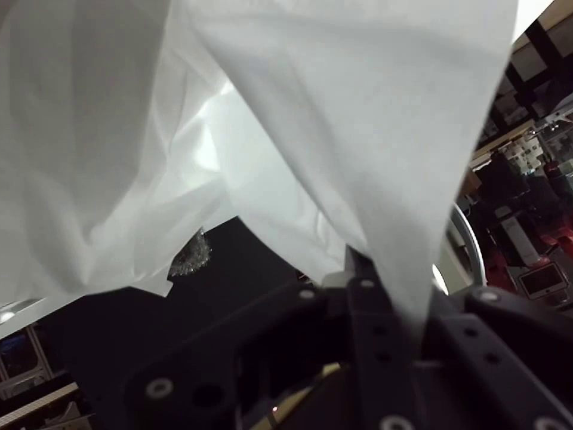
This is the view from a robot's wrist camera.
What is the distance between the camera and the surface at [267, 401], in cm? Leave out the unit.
10.8
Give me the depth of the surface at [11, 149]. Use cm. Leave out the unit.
15.1
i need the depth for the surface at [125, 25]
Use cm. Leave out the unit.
14.5
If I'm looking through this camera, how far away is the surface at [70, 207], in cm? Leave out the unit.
17.4
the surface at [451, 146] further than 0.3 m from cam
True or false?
False
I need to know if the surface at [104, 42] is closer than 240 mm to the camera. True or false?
True
